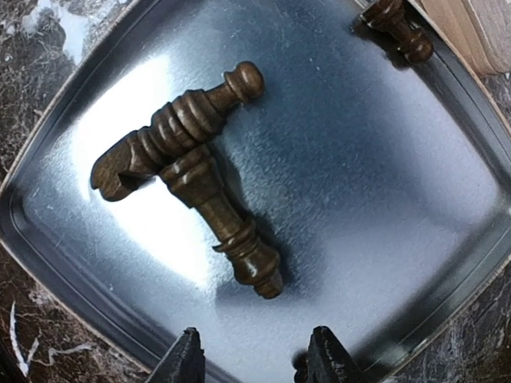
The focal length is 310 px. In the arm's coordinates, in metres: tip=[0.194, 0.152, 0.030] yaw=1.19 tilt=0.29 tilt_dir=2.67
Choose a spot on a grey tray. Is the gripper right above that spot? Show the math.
Grey tray: pixel (381, 170)
Going straight down, the gripper lands at: (255, 309)
Error right in the picture ≈ 0.046 m
Error up in the picture ≈ 0.054 m
Picture right, in the arm's axes = (cos(yaw), sin(yaw)) = (cos(1.19), sin(1.19)) = (0.372, 0.928)
Picture up, in the arm's axes = (-sin(yaw), cos(yaw)) = (-0.928, 0.372)
Move = error right · picture right + error up · picture up = 0.046 · (0.372, 0.928) + 0.054 · (-0.928, 0.372) = (-0.033, 0.063) m
Goal = tip + move = (0.194, 0.152) + (-0.033, 0.063) = (0.161, 0.215) m
Distance to move = √((-0.033)² + 0.063²) = 0.071 m
Lined up (within 0.02 m)? 0.071 ≥ 0.02, so no
